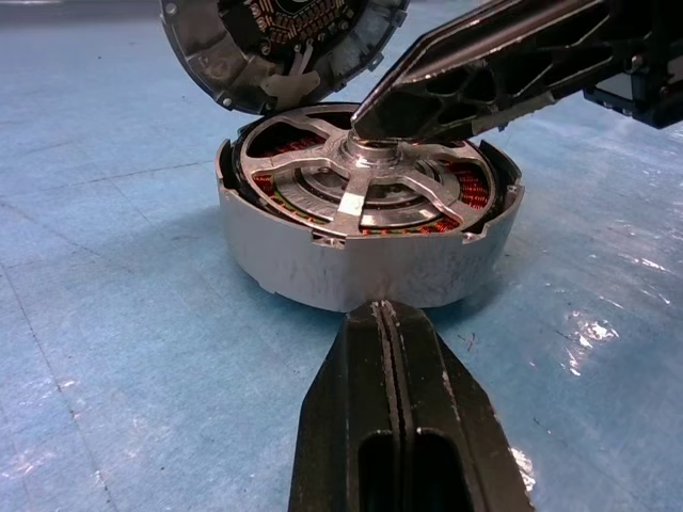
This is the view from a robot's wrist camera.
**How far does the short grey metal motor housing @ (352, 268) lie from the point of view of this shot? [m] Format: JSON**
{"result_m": 0.099}

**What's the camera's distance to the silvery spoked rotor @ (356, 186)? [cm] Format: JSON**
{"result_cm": 11.2}

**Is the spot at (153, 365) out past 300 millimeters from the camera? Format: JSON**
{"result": false}

